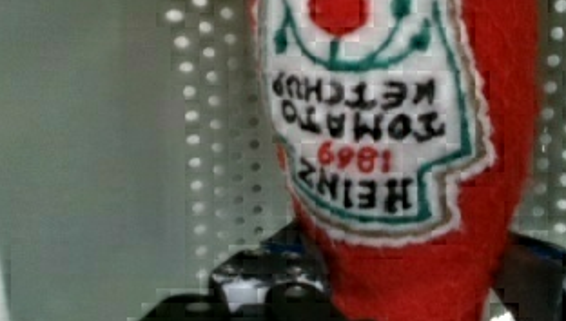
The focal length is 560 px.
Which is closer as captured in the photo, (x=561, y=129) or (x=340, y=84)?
(x=340, y=84)

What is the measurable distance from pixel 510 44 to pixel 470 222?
0.145 ft

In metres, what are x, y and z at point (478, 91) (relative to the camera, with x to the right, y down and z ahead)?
(0.042, -0.015, 0.120)

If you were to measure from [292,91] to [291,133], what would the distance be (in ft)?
0.036

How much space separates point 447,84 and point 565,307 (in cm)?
5.4

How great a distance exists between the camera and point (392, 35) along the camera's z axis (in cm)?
11.4

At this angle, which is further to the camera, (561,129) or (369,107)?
(561,129)

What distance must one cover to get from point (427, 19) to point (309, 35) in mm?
24

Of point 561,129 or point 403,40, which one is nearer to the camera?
point 403,40

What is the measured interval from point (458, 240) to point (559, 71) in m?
0.070

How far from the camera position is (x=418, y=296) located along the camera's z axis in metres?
0.145

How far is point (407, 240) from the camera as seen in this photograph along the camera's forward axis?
138mm

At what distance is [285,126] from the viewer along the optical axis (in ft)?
0.429

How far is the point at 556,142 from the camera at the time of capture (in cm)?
17.7

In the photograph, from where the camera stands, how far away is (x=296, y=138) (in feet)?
0.429

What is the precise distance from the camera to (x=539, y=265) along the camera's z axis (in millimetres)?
134

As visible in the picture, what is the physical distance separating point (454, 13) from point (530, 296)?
7.3cm

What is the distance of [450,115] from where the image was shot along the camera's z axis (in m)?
0.122

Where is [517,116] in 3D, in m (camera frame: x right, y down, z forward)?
(0.053, -0.010, 0.127)

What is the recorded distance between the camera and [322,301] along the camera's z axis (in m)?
0.109

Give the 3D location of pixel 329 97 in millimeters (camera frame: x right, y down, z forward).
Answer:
(10, -14, 122)
